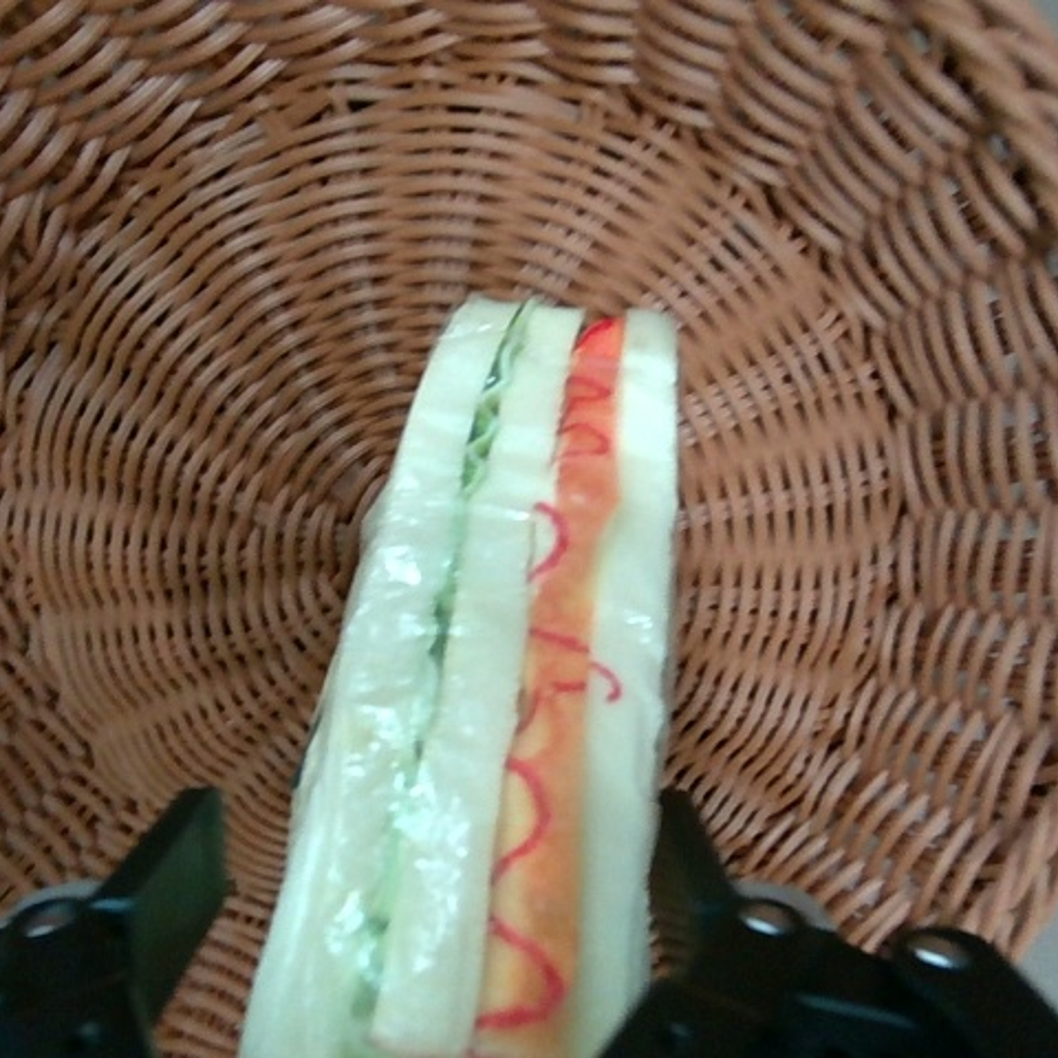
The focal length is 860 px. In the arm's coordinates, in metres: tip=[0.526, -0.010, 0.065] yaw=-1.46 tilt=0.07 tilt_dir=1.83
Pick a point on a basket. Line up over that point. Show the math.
Basket: pixel (135, 258)
Going straight down, the gripper lands at: (442, 814)
Offset right in the image: about -0.077 m
Offset up in the image: about 0.110 m
Image right, in the arm's axes = (cos(yaw), sin(yaw)) = (cos(-1.46), sin(-1.46)) = (0.111, -0.994)
Image up, in the arm's axes = (-sin(yaw), cos(yaw)) = (0.994, 0.111)
Move = offset right * image right + offset up * image up = -0.077 * (0.111, -0.994) + 0.110 * (0.994, 0.111) = (0.101, 0.089) m
Target = tip + move = (0.526, -0.010) + (0.101, 0.089) = (0.627, 0.079) m
Distance to move = sqrt(0.101^2 + 0.089^2) = 0.135 m
Lined up to begin with (within 0.02 m)? 0.135 >= 0.02, so no
